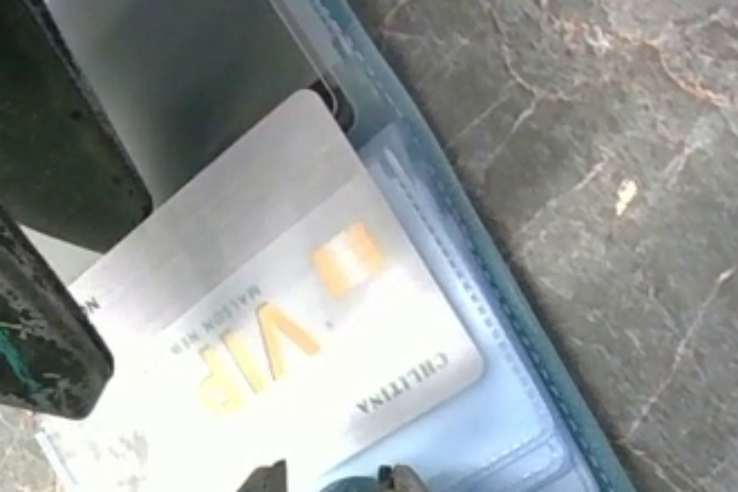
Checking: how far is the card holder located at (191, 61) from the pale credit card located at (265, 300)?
A straight line from the card holder located at (191, 61) to the pale credit card located at (265, 300) would be 54 millimeters long.
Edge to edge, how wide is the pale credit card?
The estimated width of the pale credit card is 54 millimeters.
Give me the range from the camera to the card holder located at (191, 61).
The card holder located at (191, 61) has a depth from the camera of 186 millimeters.
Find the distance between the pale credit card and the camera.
The range from the camera to the pale credit card is 167 millimeters.
